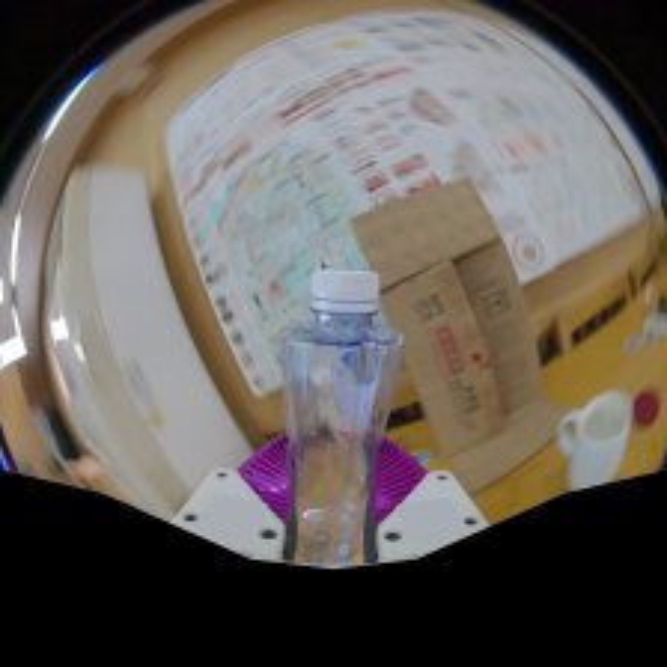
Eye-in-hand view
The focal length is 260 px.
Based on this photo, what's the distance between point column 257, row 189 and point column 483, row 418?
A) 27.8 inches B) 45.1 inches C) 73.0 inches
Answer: A
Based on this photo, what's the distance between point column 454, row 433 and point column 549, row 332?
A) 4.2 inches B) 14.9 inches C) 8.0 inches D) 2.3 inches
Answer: B
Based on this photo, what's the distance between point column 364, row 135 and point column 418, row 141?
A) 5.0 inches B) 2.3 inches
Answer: A
